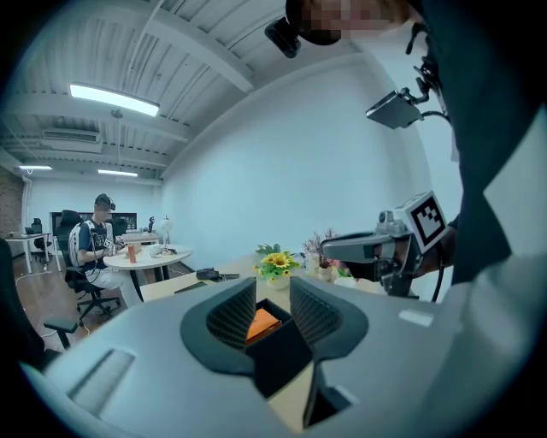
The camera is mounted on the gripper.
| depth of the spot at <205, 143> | 1967 millimeters. |
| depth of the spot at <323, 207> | 1002 millimeters. |
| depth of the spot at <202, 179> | 2003 millimeters. |
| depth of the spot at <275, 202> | 1243 millimeters. |
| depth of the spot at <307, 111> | 1012 millimeters. |
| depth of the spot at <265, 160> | 1291 millimeters. |
